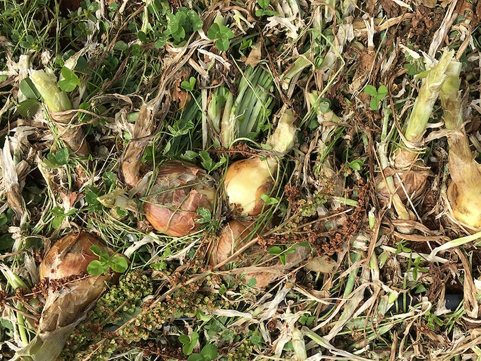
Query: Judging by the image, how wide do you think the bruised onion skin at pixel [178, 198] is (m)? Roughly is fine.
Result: 0.08 meters
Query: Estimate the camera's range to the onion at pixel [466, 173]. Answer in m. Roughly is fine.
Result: 0.58 meters
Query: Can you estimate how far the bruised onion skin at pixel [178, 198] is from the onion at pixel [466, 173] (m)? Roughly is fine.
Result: 0.30 meters
